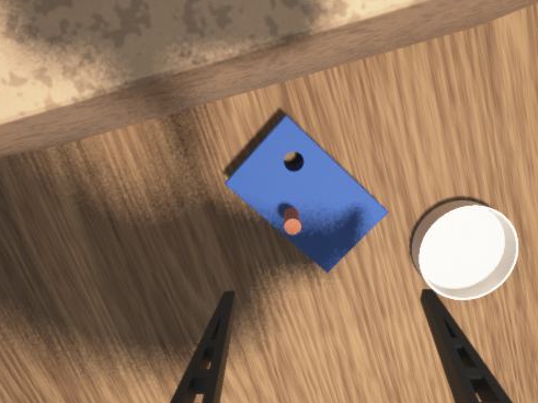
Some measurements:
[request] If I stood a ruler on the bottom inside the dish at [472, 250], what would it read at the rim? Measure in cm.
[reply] roughly 1 cm
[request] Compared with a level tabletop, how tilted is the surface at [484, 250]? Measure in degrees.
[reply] roughly 0 degrees
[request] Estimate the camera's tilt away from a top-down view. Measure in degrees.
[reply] roughly 13 degrees
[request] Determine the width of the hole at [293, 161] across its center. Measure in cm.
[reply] roughly 1 cm
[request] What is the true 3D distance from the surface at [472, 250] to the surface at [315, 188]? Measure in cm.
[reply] roughly 11 cm
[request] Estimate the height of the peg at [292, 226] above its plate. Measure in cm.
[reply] roughly 2 cm
